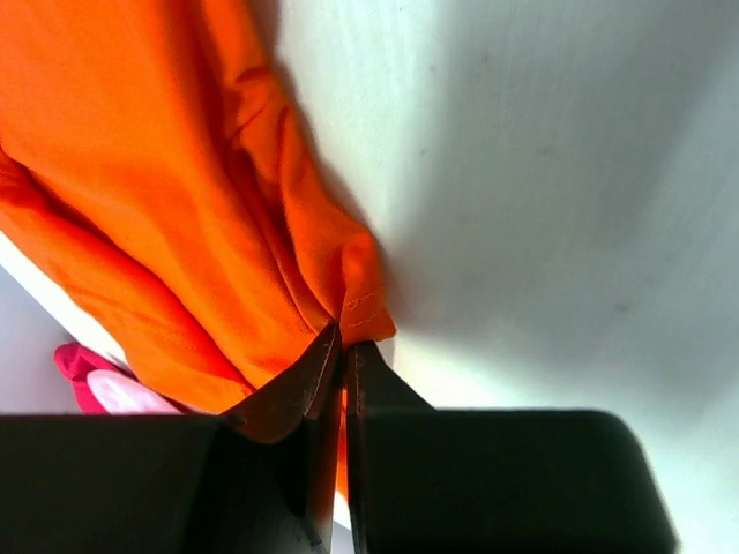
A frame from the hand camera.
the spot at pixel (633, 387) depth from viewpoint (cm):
11.3
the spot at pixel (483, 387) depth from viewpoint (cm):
14.9
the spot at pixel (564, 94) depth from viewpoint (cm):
7.4
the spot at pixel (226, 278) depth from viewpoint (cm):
16.3
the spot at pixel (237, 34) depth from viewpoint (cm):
9.7
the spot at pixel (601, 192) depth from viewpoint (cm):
8.2
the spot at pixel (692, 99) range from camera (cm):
6.5
